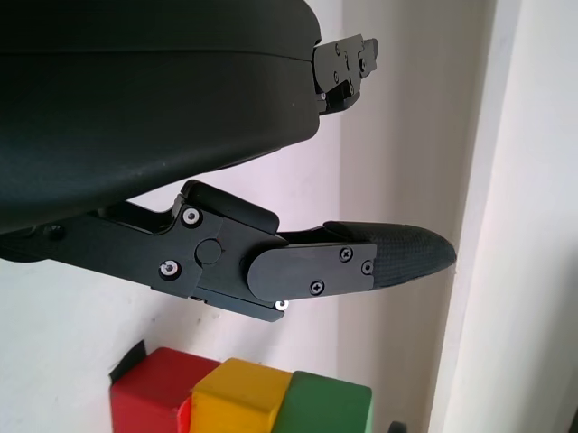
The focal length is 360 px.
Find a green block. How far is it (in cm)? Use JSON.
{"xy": [320, 405], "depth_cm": 18.8}
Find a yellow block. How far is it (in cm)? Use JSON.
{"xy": [237, 399], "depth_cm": 18.7}
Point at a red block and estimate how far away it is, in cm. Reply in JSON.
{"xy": [151, 396], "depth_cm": 19.1}
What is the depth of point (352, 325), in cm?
67.6
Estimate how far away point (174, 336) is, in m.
0.250
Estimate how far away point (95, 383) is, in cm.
18.8
